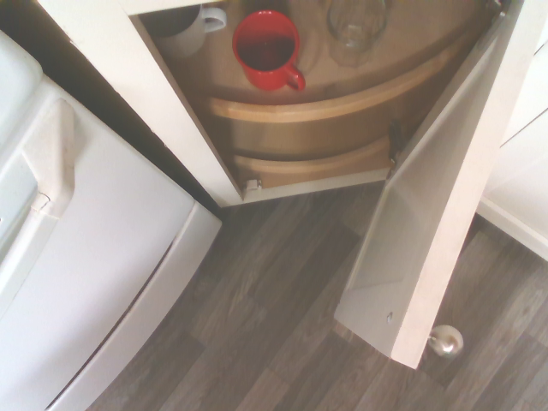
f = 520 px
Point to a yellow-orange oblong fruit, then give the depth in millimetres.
can't see any yellow-orange oblong fruit

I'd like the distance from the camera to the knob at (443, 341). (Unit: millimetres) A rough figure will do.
1092

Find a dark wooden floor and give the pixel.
(257, 325)

